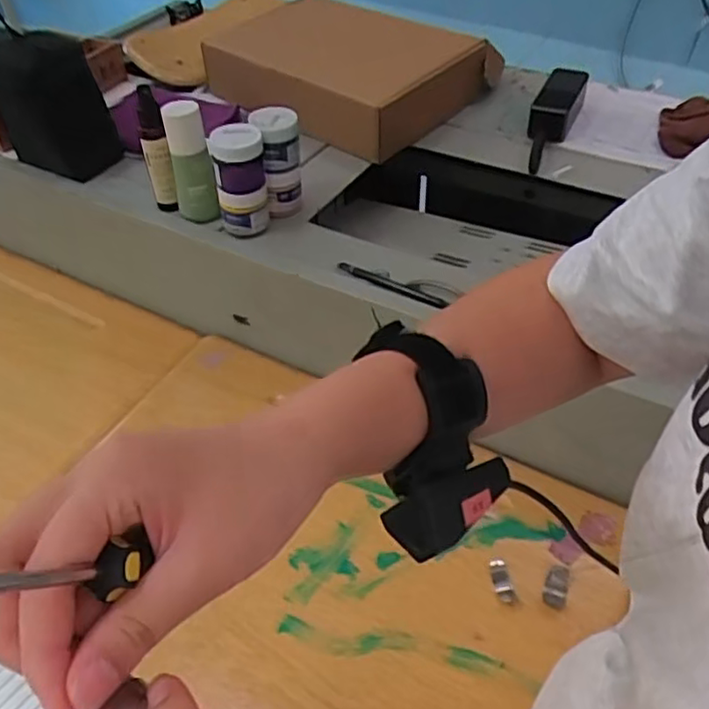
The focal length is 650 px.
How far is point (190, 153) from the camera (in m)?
0.735
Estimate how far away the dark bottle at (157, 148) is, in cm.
76.8
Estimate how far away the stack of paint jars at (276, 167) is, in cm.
77.6
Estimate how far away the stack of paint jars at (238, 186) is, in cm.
74.9
